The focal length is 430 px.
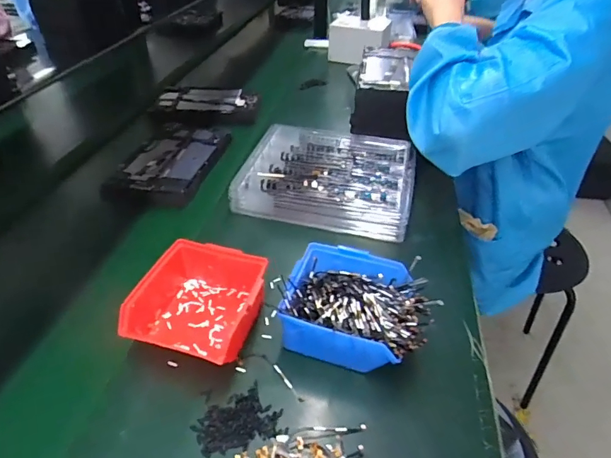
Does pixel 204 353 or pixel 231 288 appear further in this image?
pixel 231 288

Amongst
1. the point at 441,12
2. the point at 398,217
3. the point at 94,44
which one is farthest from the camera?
the point at 94,44

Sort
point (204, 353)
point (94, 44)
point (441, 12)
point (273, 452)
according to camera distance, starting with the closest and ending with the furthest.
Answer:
point (273, 452), point (204, 353), point (441, 12), point (94, 44)

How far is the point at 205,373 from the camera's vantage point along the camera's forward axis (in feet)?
1.509

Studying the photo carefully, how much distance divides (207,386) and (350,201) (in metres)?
0.332

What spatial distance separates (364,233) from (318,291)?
16.7cm

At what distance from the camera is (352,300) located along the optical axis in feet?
1.559

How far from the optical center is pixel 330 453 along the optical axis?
39.6cm

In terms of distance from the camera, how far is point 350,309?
0.468 metres

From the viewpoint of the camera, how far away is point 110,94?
1223mm

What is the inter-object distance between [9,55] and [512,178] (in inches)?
59.25

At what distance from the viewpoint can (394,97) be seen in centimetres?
76.9

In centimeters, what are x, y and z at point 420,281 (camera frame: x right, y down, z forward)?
(13.9, 6.2, 51.5)

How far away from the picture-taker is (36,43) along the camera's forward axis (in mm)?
1406

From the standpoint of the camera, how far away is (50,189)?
0.777m

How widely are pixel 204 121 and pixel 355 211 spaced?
1.873 ft

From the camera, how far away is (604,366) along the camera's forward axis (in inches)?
52.75

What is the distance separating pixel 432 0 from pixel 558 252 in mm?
688

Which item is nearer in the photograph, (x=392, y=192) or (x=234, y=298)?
(x=234, y=298)

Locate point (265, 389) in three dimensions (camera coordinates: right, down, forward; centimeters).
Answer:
(-4.1, 16.6, 44.9)

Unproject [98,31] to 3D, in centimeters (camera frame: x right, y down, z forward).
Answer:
(-66.4, -63.7, 133.7)

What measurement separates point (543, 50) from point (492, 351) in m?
0.971
